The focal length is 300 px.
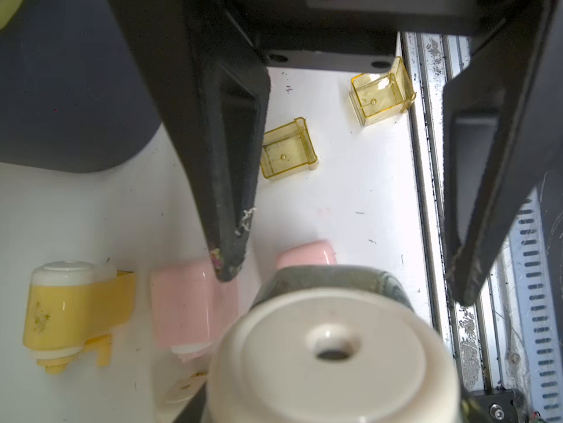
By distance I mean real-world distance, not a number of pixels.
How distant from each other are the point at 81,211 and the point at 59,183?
3.9 cm

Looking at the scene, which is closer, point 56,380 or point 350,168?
point 350,168

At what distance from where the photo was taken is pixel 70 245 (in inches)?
14.53

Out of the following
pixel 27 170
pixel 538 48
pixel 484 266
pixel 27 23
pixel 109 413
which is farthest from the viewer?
pixel 27 170

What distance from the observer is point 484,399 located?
0.279 meters

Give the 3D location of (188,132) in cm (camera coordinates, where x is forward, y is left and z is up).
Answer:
(8.4, 2.4, 2.0)

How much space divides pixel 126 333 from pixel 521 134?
0.391 m

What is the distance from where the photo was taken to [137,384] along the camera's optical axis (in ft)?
1.142

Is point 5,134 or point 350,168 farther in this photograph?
point 350,168

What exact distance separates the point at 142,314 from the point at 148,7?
0.338 m

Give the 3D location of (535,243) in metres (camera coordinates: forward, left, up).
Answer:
(0.284, -0.283, -0.034)

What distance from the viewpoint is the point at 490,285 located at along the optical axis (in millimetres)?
291

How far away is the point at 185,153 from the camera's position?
87 millimetres

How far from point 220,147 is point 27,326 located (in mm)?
283

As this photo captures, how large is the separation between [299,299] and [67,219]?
0.378m

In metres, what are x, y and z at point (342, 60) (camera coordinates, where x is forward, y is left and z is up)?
(0.102, -0.022, 0.050)

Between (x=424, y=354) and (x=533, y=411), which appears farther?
(x=533, y=411)

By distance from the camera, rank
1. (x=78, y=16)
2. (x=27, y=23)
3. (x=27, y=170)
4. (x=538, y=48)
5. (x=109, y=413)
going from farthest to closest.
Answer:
1. (x=27, y=170)
2. (x=109, y=413)
3. (x=78, y=16)
4. (x=27, y=23)
5. (x=538, y=48)

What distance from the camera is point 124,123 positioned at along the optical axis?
30.9cm

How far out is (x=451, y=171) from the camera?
9.3 centimetres

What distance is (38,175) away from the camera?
380 millimetres

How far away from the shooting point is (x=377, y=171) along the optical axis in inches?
12.58

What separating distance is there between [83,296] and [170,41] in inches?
10.90
